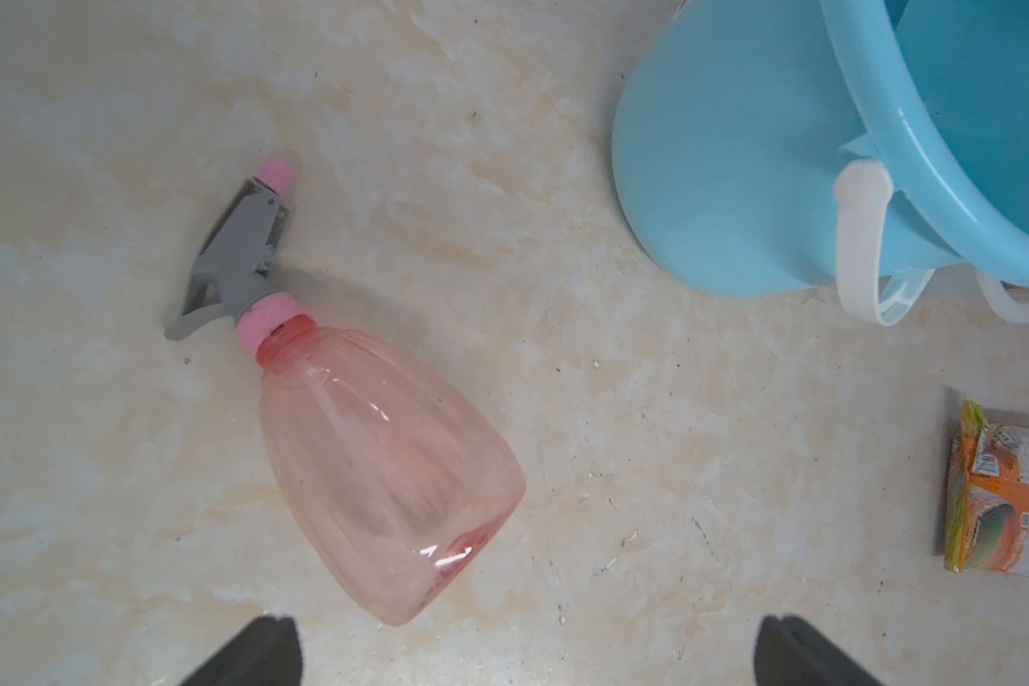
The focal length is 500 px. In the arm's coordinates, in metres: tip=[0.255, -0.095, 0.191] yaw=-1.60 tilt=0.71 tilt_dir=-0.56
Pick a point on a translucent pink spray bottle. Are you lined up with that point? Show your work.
Translucent pink spray bottle: at (398, 474)
Going straight down, the gripper lands at: (404, 521)
Gap right in the image ≈ -0.001 m
Gap up in the image ≈ 0.016 m
Image right, in the arm's axes = (cos(yaw), sin(yaw)) = (cos(-1.60), sin(-1.60)) = (-0.029, -1.000)
Image up, in the arm's axes = (-sin(yaw), cos(yaw)) = (1.000, -0.029)
Move = gap right · image right + gap up · image up = -0.001 · (-0.029, -1.000) + 0.016 · (1.000, -0.029) = (0.016, 0.001) m
New position = tip + move = (0.255, -0.095) + (0.016, 0.001) = (0.271, -0.094) m
Distance to move = √(0.016² + 0.001²) = 0.016 m
Lined up (within 0.02 m)? 0.016 < 0.02, so yes
